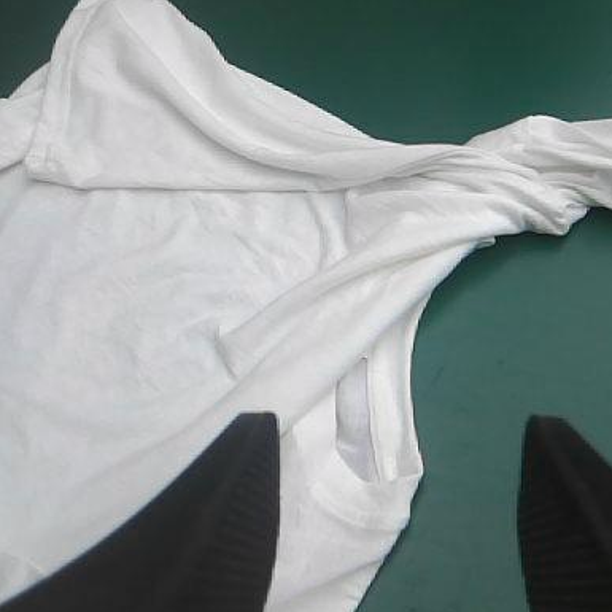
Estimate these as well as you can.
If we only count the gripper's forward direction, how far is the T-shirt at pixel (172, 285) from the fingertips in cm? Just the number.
36.2

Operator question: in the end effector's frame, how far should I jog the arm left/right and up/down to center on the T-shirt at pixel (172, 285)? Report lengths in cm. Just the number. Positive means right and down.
-14.2, 11.8

